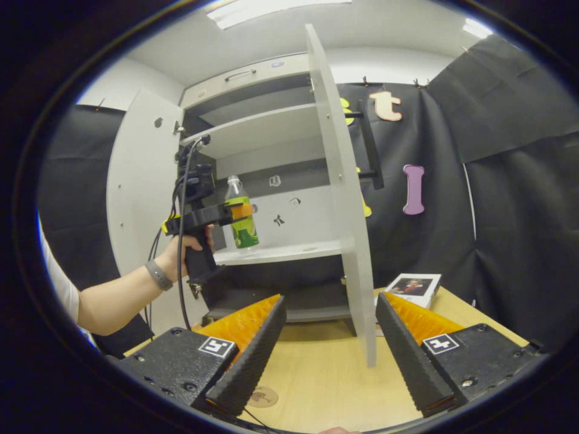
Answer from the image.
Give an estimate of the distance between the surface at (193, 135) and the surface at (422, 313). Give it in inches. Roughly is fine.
~32 inches.
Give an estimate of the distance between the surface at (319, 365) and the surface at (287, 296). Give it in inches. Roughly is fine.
~14 inches.
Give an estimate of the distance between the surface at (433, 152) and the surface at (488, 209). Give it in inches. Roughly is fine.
~18 inches.
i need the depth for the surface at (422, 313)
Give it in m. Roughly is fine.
~0.09 metres.
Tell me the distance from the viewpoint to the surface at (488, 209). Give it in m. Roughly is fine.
~0.56 metres.
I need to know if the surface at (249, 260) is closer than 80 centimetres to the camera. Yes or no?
Yes.
